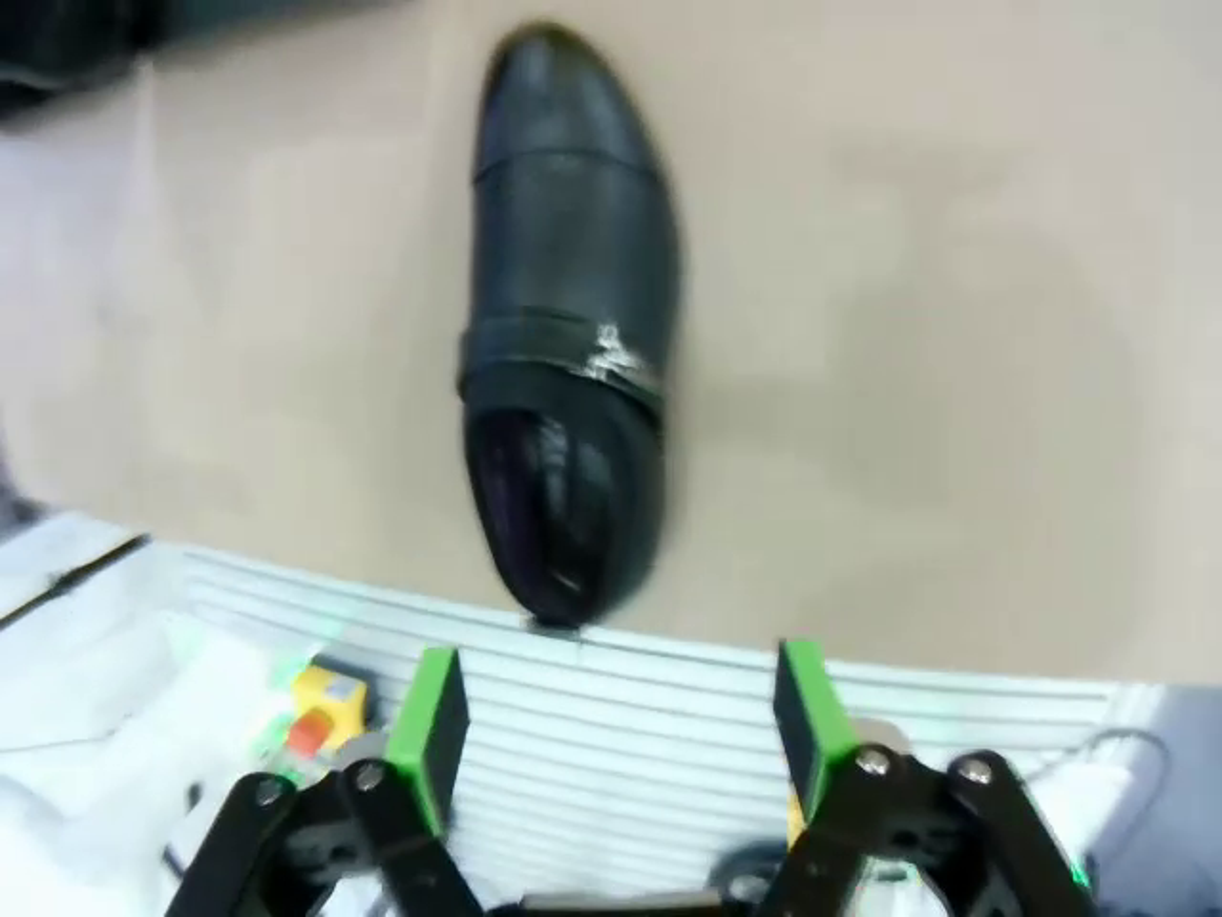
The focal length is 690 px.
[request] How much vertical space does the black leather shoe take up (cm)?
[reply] about 9.7 centimetres
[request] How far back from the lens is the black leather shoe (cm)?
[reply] about 25.6 centimetres
